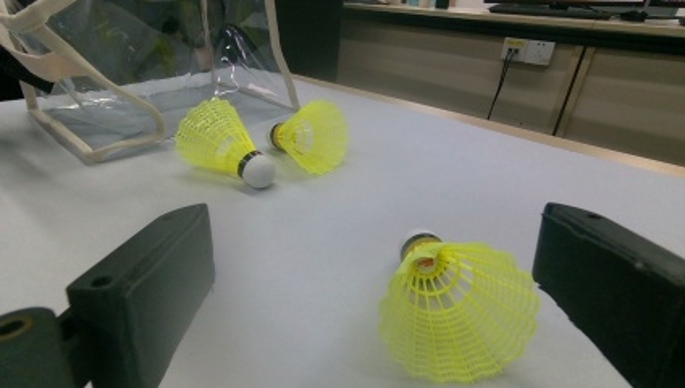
Let's figure out how wide the rearmost shuttlecock at <310, 136> is.
Answer: ~6 cm
Tell me the distance between the camera and the rearmost shuttlecock at <310, 136>.
Answer: ~33 cm
